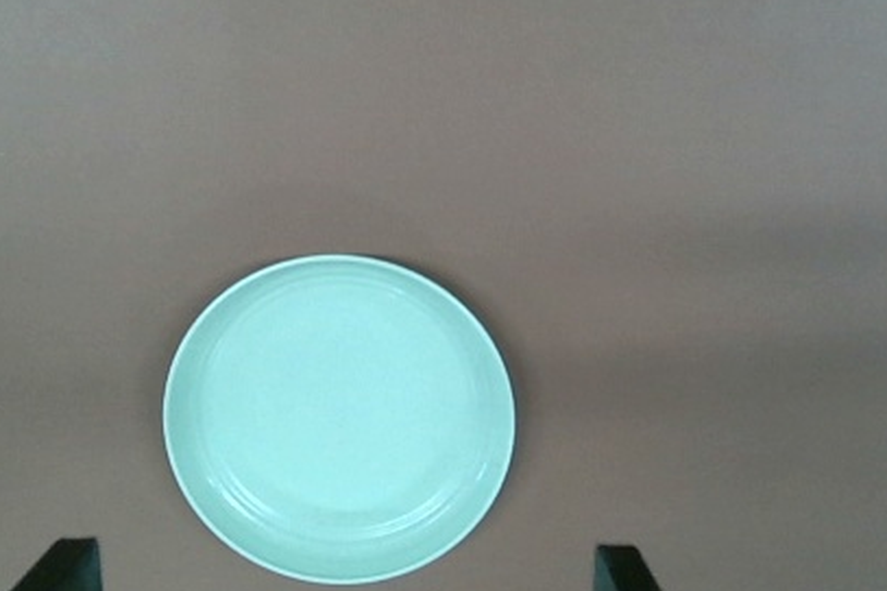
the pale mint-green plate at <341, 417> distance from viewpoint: 50 centimetres.
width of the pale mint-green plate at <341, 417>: 20 centimetres.
